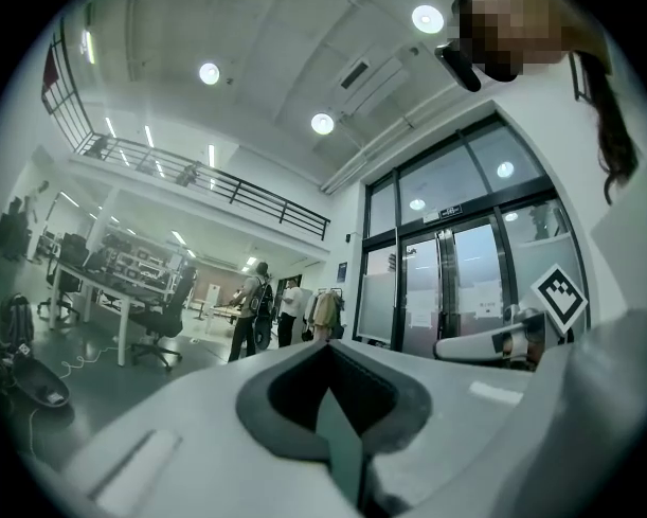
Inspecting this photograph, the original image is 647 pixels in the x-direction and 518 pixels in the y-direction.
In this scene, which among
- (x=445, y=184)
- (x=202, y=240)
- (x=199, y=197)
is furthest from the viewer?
(x=202, y=240)

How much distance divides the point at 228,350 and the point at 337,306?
2.097 m

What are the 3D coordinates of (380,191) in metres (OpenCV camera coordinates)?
(1.371, -1.635, 3.539)

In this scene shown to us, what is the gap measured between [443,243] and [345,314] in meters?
1.901

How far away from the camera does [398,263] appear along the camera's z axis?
8.087 feet

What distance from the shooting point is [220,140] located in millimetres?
3708

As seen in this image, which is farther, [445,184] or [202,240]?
[202,240]

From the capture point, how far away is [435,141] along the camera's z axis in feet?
7.508

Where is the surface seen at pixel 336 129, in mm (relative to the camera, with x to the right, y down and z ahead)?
(324, -3358, 3465)

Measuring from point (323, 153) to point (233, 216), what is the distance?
3225 millimetres

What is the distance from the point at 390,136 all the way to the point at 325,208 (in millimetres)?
2509

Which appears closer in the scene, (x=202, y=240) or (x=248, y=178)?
(x=248, y=178)

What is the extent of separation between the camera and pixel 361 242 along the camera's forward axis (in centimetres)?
339.5

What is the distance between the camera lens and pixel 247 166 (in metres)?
3.466

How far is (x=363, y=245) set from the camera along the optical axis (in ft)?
10.925

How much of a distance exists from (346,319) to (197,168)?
4.534 meters

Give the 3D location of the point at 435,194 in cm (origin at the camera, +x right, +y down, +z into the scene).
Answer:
(189.9, -110.1, 226.4)

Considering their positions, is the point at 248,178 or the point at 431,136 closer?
the point at 431,136

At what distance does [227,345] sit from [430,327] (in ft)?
11.095

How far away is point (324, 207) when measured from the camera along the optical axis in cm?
451.2

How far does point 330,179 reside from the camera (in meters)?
4.084

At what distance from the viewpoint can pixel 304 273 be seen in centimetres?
487.6

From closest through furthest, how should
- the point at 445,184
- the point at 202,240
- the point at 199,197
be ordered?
the point at 445,184 → the point at 199,197 → the point at 202,240
